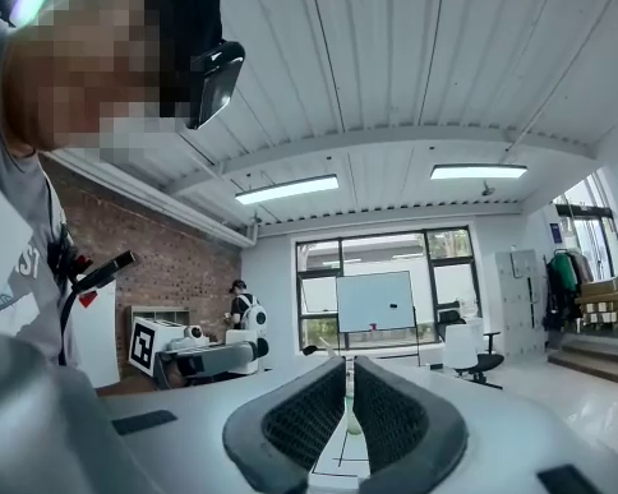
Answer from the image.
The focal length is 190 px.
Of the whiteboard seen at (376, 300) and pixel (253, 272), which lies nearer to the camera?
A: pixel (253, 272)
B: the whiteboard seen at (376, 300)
B
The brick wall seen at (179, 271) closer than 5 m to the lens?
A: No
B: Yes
B
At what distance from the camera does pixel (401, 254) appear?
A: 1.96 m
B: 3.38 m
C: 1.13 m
B
